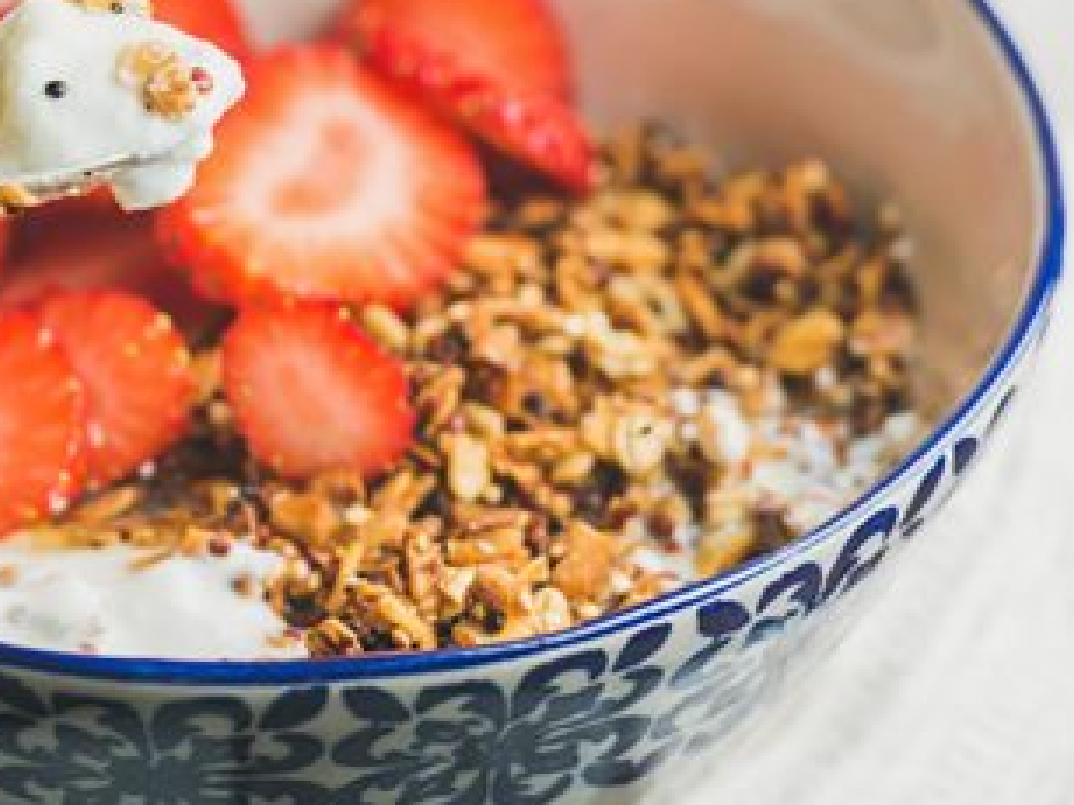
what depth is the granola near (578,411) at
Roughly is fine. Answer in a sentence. The camera sees the granola near (578,411) at a depth of 36 cm.
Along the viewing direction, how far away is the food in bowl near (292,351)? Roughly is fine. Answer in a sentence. Looking through the camera, the food in bowl near (292,351) is about 36 cm away.
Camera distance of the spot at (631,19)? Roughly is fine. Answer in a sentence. The depth of the spot at (631,19) is 41 cm.
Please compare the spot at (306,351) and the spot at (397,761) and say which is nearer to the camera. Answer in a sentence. The nearer to the camera, of the spot at (306,351) and the spot at (397,761), is the spot at (397,761).
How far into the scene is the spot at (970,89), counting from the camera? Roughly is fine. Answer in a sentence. The image puts the spot at (970,89) at a depth of 37 cm.
